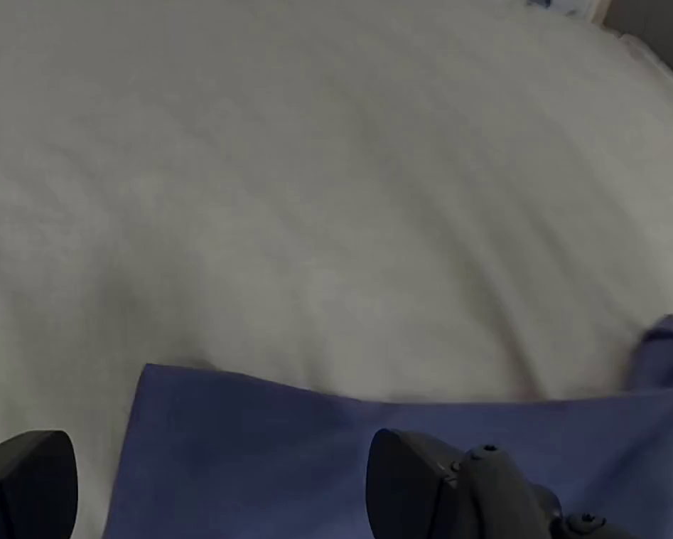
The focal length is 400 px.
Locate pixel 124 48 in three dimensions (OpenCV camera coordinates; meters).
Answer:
(-0.189, -0.213, 0.305)

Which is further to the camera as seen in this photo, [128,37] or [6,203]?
[128,37]

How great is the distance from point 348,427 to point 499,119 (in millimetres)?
325

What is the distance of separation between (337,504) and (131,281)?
134 mm

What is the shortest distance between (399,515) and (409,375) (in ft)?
0.31

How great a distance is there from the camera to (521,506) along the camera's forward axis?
6.2 centimetres

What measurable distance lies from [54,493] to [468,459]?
104 mm

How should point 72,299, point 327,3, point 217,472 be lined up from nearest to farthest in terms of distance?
point 217,472
point 72,299
point 327,3

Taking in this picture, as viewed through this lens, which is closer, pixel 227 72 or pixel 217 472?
pixel 217 472

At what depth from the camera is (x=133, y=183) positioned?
207 mm

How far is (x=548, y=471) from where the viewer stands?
0.17 m

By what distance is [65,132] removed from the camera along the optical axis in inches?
8.62

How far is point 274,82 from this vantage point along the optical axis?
1.008 feet

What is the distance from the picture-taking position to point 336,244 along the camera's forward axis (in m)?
0.22

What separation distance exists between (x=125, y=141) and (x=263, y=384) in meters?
0.18

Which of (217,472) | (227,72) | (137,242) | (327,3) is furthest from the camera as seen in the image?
(327,3)

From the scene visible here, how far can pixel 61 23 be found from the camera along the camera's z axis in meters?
0.33

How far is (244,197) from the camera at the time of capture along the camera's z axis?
0.22 m

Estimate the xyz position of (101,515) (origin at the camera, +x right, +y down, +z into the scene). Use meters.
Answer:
(-0.080, 0.094, 0.114)

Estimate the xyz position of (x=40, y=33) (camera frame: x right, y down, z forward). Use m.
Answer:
(-0.309, -0.267, 0.307)

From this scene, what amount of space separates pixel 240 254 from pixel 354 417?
0.10 metres

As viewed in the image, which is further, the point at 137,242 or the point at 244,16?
the point at 244,16

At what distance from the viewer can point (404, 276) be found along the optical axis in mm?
217
